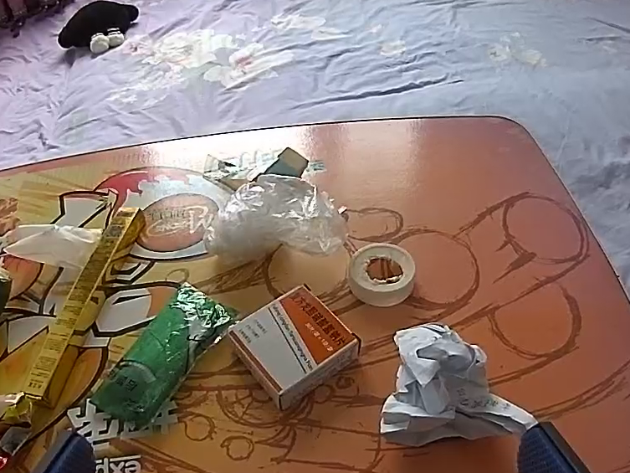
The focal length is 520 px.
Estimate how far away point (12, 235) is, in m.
0.358
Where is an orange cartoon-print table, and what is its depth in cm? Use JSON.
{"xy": [479, 205], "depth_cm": 34.3}
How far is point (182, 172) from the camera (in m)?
0.391
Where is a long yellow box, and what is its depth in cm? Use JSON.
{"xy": [82, 301], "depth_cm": 29.0}
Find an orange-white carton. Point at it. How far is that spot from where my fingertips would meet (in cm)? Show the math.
Where the fingertips would meet: pixel (314, 427), depth ≈ 12.9 cm
Orange-white carton: pixel (295, 343), depth ≈ 25.8 cm
Forward = object depth - fingertip depth = 25.8 - 12.9 = 12.9 cm
Right of the fingertips ≈ -0.8 cm
Down from the fingertips ≈ -0.7 cm
Distance = √(forward² + right² + down²) = √(12.9² + (-0.8)² + (-0.7)²) = 12.9 cm
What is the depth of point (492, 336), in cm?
27.1
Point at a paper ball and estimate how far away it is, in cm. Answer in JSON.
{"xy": [442, 385], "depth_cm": 20.5}
